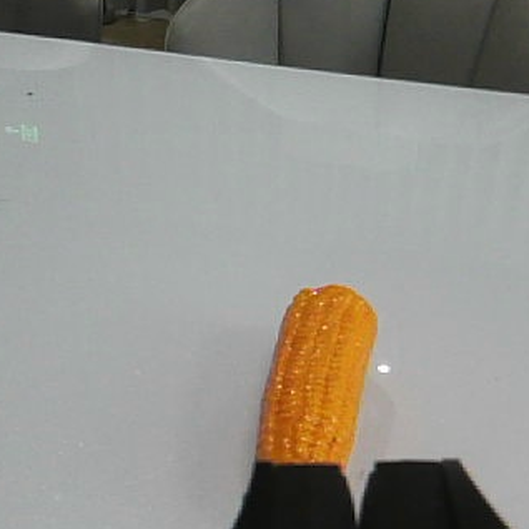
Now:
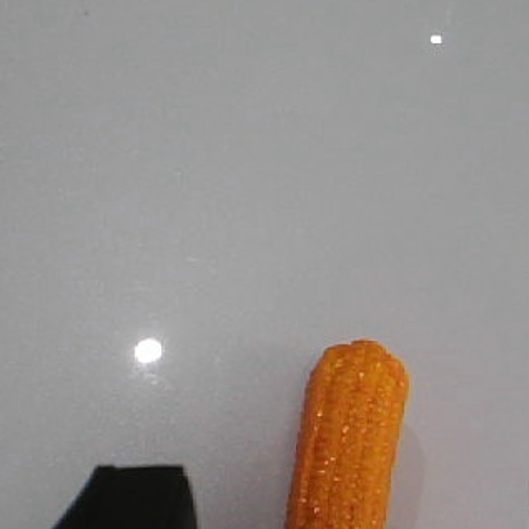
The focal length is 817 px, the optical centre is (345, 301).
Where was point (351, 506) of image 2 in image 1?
[327, 377]
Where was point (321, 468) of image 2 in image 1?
[299, 354]
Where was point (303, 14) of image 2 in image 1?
[279, 145]
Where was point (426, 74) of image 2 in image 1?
[384, 179]
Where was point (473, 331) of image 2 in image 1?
[435, 321]
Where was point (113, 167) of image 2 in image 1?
[109, 214]
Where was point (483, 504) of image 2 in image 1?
[453, 430]
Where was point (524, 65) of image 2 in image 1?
[466, 179]
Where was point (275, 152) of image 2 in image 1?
[254, 213]
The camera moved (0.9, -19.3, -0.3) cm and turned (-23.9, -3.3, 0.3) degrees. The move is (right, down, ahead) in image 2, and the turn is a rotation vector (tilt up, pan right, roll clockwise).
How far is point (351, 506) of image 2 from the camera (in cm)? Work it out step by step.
Same point in image 1: (327, 377)
Lens distortion: small
Without the rotation = (327, 377) rotated by (23.9, 3.3, -0.3) degrees = (375, 26)
Shift in y = 26 - 506 = -480 px
Pixels from centre = 26 - 301 = -275 px
Depth = (focal length × move down - pixels from centre × move ahead) / shift = (817 × (-19.3) - (-275) × (-0.3)) / (-480) = (-15768.1 - 82.5) / (-480) = -15850.6 / (-480) = 33.0 cm
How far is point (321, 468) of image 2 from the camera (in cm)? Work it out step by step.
Same point in image 1: (299, 354)
Lens distortion: small
Without the rotation = (299, 354) rotated by (23.9, 3.3, -0.3) degrees = (345, 1)
Shift in y = 1 - 468 = -467 px
Pixels from centre = 1 - 301 = -300 px
Depth = (focal length × move down - pixels from centre × move ahead) / shift = (817 × (-19.3) - (-300) × (-0.3)) / (-467) = (-15768.1 - 90) / (-467) = -15858.1 / (-467) = 34.0 cm
